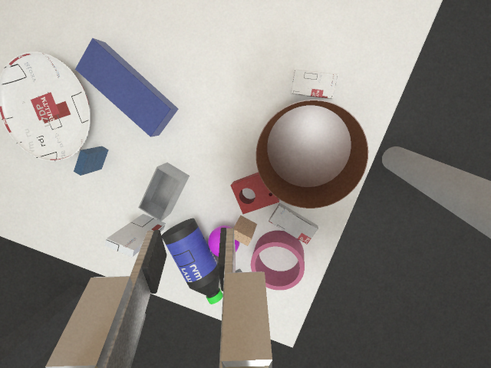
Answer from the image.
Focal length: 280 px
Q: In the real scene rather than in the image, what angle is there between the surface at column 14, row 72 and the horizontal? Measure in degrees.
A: 24
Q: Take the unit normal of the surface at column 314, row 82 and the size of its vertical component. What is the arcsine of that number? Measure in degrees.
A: 90
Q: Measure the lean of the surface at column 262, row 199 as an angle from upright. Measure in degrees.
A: 90
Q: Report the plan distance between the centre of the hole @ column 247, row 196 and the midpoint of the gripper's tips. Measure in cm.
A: 9
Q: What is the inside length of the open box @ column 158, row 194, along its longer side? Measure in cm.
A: 8
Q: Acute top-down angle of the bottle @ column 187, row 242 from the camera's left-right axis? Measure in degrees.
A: 64
